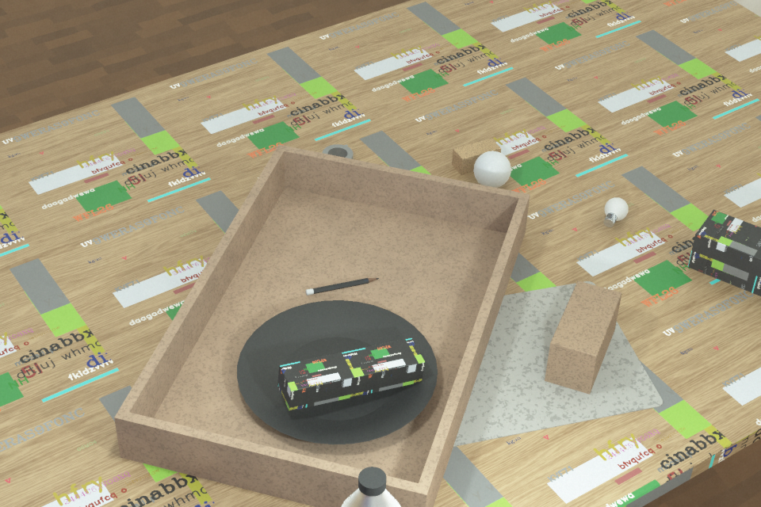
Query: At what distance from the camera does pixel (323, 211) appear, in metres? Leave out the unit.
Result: 2.10
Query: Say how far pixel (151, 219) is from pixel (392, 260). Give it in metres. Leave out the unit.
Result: 0.38
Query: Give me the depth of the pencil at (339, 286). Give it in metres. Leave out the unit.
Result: 1.96
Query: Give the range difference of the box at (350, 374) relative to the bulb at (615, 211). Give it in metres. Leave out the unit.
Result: -0.33
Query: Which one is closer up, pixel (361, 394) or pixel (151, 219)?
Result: pixel (361, 394)
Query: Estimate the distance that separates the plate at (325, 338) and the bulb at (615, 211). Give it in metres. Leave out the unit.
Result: 0.51
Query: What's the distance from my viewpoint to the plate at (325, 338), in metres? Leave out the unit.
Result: 1.88
